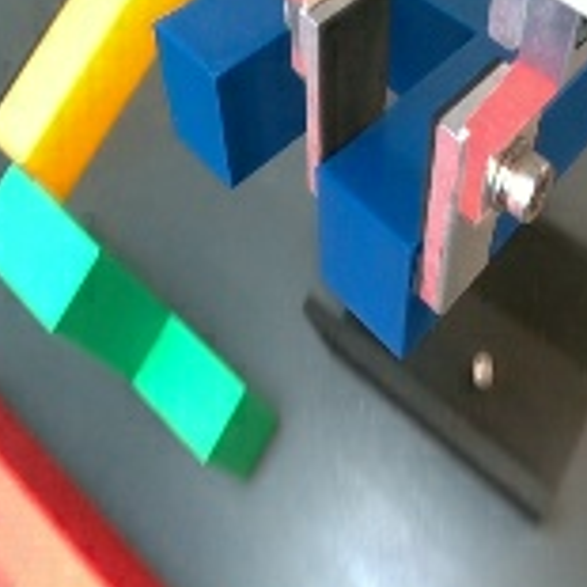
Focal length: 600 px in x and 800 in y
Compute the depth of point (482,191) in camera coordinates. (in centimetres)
11.2
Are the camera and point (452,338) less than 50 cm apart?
yes
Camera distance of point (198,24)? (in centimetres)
18.9
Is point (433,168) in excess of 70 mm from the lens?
yes
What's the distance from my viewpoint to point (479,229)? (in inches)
5.1
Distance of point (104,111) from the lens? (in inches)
15.3
